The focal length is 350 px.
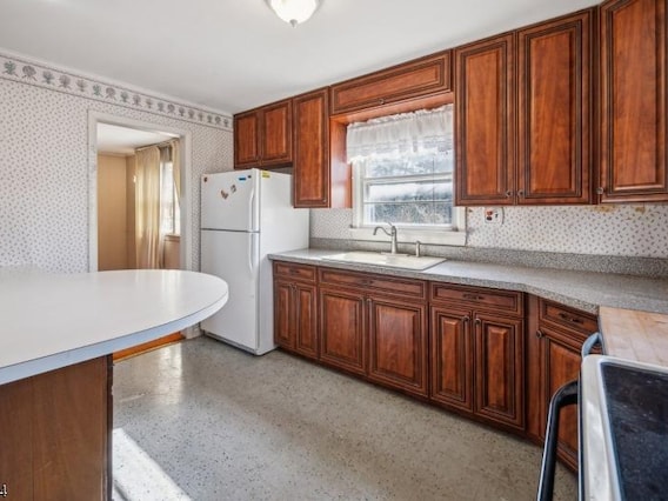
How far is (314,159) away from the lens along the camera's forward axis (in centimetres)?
310

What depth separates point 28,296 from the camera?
1.28m

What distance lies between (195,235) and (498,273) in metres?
2.77

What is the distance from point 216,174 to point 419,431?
2.68 meters

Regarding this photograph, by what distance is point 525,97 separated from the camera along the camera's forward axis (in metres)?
2.10

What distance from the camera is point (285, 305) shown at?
10.2 ft

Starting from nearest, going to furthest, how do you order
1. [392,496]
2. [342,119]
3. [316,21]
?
[392,496]
[316,21]
[342,119]

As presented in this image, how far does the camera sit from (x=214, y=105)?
3.48 metres

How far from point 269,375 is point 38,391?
194 centimetres

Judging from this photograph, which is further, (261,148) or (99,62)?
(261,148)

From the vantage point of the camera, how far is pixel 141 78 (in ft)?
9.18

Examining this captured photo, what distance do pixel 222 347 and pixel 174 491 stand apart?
179cm

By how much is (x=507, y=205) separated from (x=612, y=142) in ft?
1.88

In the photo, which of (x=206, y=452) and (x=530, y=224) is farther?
(x=530, y=224)

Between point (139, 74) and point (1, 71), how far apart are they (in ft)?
2.78

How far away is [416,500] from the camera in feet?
5.16

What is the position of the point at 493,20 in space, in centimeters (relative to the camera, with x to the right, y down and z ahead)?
(90, -131, 205)

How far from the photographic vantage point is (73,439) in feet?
3.29

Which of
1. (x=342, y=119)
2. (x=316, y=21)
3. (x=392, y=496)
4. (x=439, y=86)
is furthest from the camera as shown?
(x=342, y=119)

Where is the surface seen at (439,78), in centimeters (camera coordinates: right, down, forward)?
(71, -116, 242)

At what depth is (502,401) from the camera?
2043mm

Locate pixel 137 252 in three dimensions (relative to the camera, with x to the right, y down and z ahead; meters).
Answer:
(-3.11, 0.03, 5.44)

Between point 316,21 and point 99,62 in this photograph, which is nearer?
point 316,21
